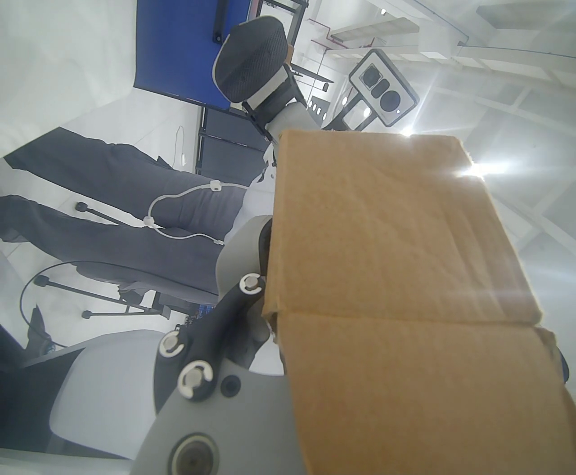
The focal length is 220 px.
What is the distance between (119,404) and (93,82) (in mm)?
476

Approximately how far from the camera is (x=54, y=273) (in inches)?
41.81

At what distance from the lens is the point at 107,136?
1.361m

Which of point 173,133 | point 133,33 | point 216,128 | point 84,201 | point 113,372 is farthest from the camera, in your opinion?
point 216,128

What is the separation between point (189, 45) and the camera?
0.461 metres

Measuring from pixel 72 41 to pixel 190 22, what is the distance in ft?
0.989

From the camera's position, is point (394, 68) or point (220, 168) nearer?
point (394, 68)

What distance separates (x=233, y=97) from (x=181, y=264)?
599 mm

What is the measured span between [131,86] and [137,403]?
0.567m

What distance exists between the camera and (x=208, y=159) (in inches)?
153.32

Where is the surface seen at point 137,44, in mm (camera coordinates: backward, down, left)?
(-420, -406, 300)

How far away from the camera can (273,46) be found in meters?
0.144

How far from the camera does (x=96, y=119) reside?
1224mm

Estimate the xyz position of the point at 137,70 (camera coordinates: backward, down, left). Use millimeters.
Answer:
(-458, -375, 321)

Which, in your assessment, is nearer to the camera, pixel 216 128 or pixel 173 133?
pixel 173 133

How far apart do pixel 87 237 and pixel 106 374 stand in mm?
532

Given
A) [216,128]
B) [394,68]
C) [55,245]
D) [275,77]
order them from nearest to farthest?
[275,77]
[394,68]
[55,245]
[216,128]

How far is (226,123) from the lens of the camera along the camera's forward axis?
3.685 meters

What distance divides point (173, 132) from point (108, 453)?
9.991ft

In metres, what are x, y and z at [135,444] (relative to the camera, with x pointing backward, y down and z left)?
(-0.270, 0.283, 0.199)

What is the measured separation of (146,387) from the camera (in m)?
0.309

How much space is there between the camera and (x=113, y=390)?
302 millimetres

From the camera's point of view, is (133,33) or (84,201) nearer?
(133,33)
